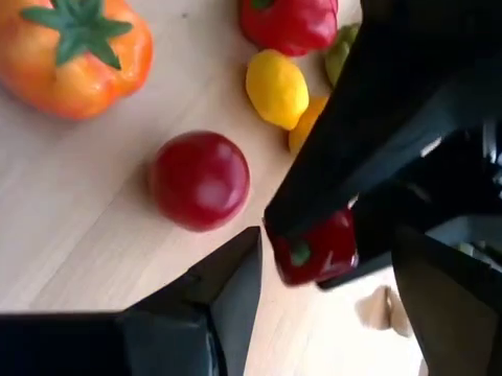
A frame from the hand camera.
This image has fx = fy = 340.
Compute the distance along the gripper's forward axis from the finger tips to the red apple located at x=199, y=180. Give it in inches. 4.3 inches
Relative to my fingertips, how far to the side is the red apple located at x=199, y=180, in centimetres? 7.0 centimetres to the left
